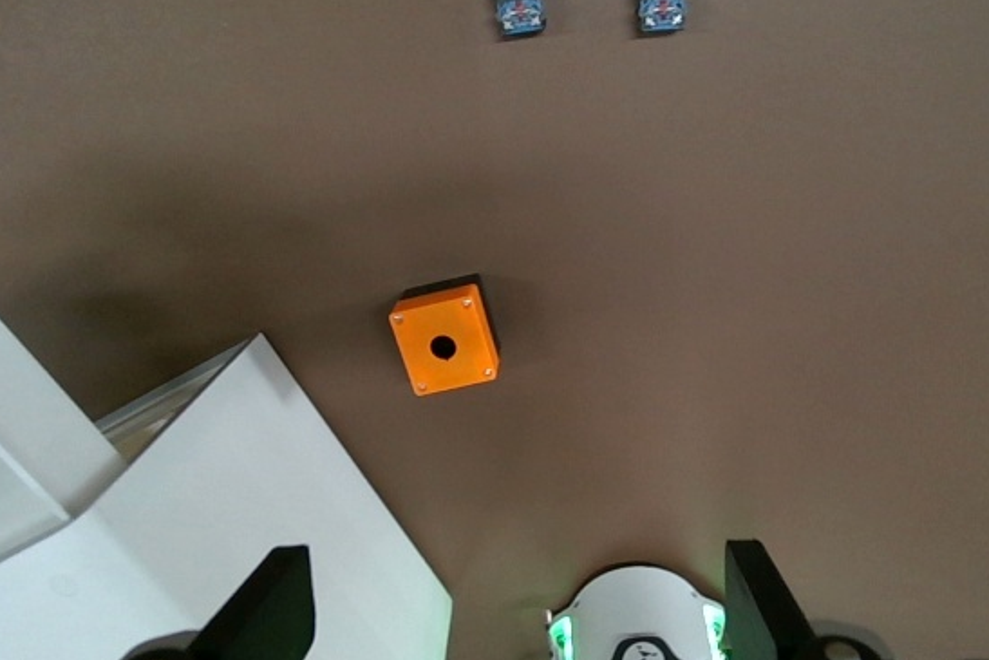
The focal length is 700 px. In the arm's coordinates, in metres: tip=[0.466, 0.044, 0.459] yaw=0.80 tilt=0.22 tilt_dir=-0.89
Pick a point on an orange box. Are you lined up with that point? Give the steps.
Orange box: at (447, 342)
Going straight down, the gripper lands at: (561, 191)
Error right in the picture ≈ -0.098 m
Error up in the picture ≈ -0.119 m
Picture right, in the arm's axes = (cos(yaw), sin(yaw)) = (cos(0.80), sin(0.80)) = (0.697, 0.717)
Picture up, in the arm's axes = (-sin(yaw), cos(yaw)) = (-0.717, 0.697)
Move = error right × picture right + error up × picture up = -0.098 × (0.697, 0.717) + (-0.119) × (-0.717, 0.697) = (0.017, -0.153) m
Target = tip + move = (0.466, 0.044) + (0.017, -0.153) = (0.483, -0.109) m
Length of the move = √(0.017² + (-0.153)²) = 0.154 m
Lined up (within 0.02 m)? 0.154 ≥ 0.02, so no
